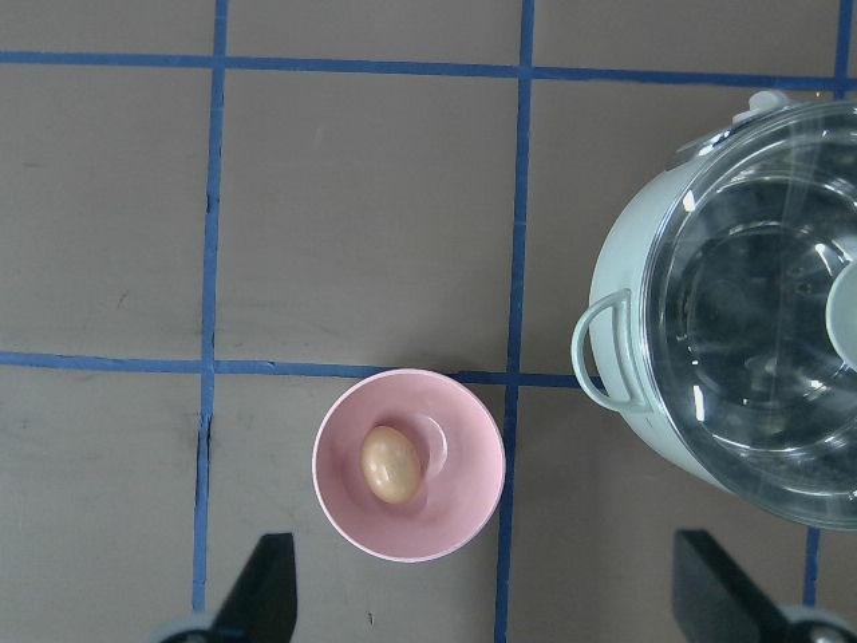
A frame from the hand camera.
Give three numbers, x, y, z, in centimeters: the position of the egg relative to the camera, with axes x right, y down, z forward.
-3.3, 10.8, 46.5
